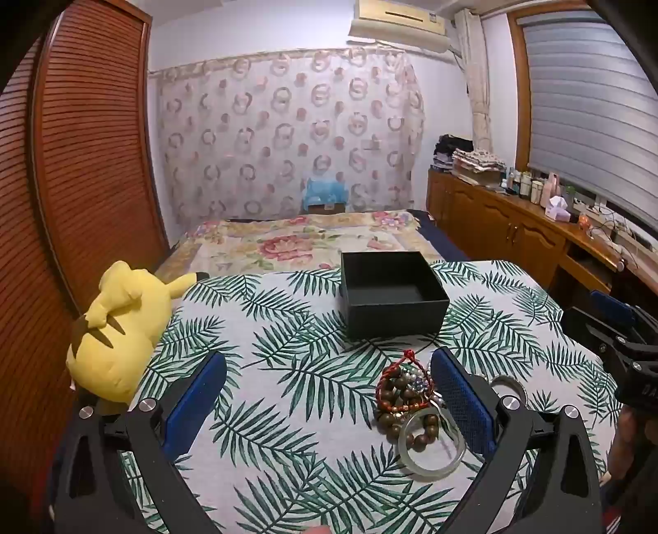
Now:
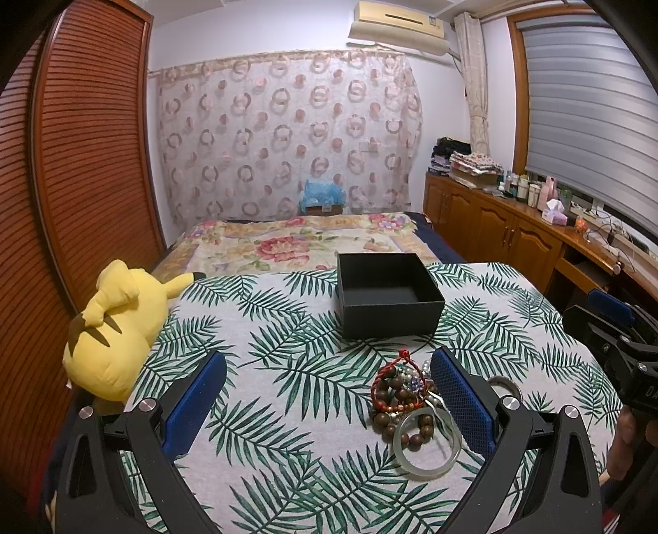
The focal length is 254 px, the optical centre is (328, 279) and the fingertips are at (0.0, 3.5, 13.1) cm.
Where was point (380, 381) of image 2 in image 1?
[385, 381]
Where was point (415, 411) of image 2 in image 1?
[420, 411]
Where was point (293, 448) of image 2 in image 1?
[298, 449]
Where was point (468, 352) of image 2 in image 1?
[472, 351]
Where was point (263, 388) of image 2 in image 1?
[267, 389]
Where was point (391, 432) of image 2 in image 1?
[396, 432]
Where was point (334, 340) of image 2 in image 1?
[338, 340]
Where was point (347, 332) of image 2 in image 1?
[351, 331]
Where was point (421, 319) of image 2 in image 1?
[425, 318]
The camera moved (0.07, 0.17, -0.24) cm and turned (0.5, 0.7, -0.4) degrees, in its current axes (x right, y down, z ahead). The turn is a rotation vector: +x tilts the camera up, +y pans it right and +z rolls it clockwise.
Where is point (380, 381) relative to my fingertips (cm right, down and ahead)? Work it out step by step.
Same point in image 1: (385, 381)
Lens distortion: small
With the camera's turn undone = (385, 381) rotated by (-0.5, -0.7, 0.4) degrees = (381, 384)
Shift in y = 384 − 381 = 3 px, too small to triangulate
Estimated depth ≈ 24.1 cm
Right of the camera ≈ 5.3 cm
Down from the camera ≈ 10.4 cm
From the fingertips = (right, down, depth) − fingertips = (5.3, 10.4, 24.1) − (0.0, 3.5, 13.1) = (5.3, 6.9, 11.0) cm
Would the fingertips close on that exact spot? no
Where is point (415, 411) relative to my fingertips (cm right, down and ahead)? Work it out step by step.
Same point in image 1: (420, 411)
Lens distortion: too large to triangulate
Estimated depth ≈ 20.8 cm
Right of the camera ≈ 8.3 cm
Down from the camera ≈ 12.6 cm
From the fingertips = (right, down, depth) − fingertips = (8.3, 12.6, 20.8) − (0.0, 3.5, 13.1) = (8.3, 9.1, 7.7) cm
Would the fingertips close on that exact spot? no
